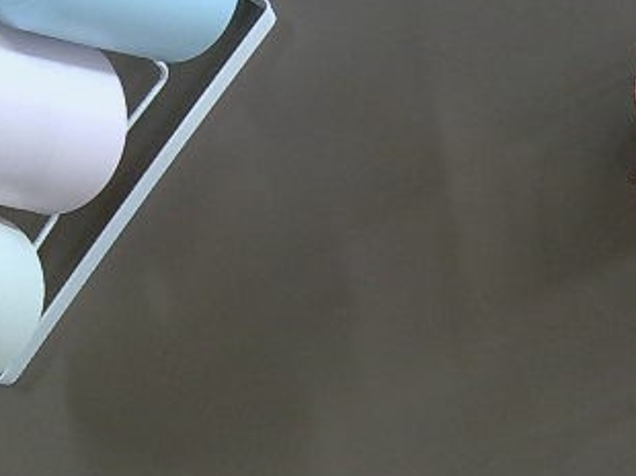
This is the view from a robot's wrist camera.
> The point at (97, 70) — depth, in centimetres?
37.9 cm from the camera.
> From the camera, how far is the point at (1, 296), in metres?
The point at (1, 296) sits about 0.360 m away.
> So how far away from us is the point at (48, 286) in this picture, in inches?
Depth: 18.9 in.
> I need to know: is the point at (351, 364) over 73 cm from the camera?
No.
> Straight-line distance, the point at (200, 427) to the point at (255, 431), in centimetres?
roughly 2.7 cm
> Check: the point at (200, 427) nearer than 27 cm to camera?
No.
